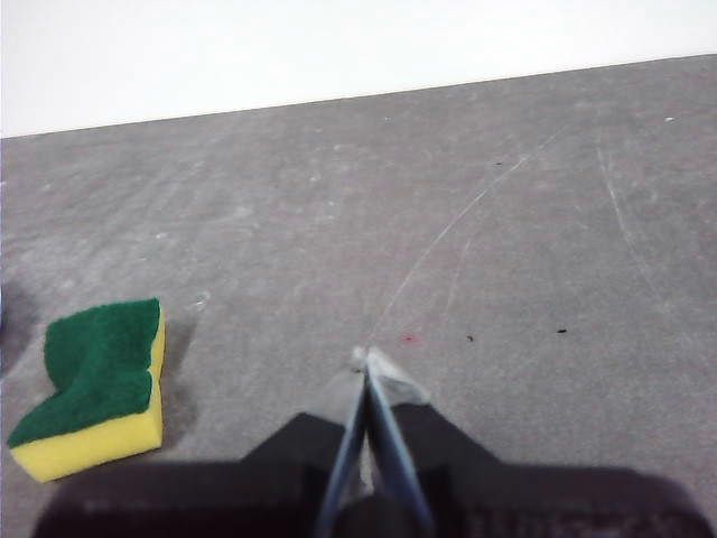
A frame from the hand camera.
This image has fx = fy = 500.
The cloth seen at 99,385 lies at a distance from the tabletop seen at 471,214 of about 29.4 cm.
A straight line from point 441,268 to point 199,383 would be 17.9 cm long.
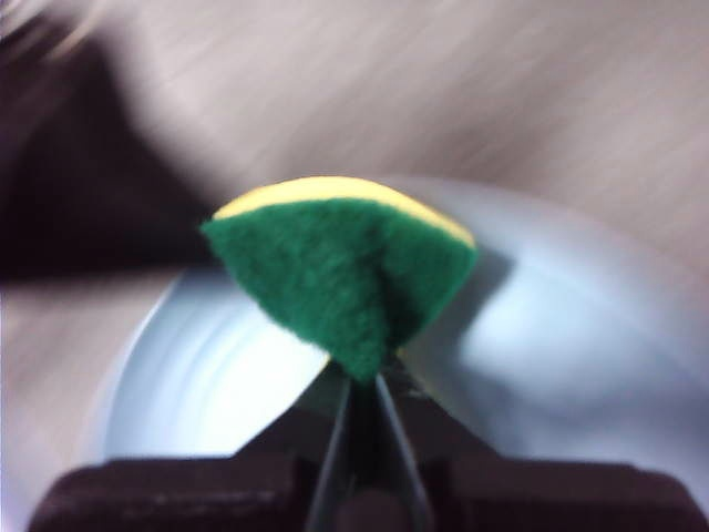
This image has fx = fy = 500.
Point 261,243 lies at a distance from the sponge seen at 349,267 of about 2.4 cm.
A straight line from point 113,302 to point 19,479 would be 12.3 cm long.
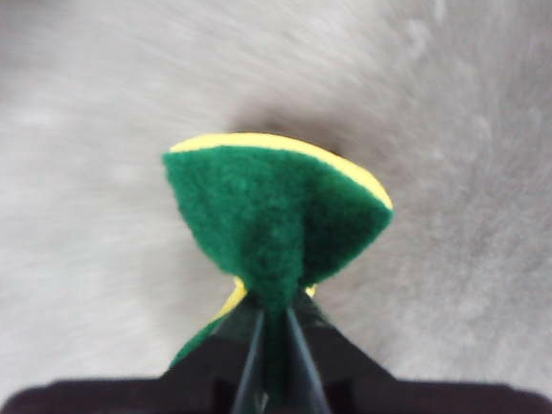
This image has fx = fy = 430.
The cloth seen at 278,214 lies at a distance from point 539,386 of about 11.8 cm.
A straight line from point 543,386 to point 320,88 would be 13.3 cm long.
